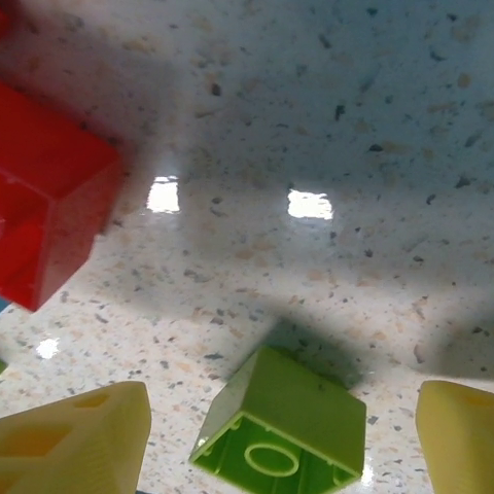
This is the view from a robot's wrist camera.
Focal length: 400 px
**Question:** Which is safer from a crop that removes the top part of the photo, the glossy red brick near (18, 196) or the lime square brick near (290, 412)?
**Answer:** The lime square brick

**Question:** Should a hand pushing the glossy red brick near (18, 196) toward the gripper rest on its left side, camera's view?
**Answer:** Yes

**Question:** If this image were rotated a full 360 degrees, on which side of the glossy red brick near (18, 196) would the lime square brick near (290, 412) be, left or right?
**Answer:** Right

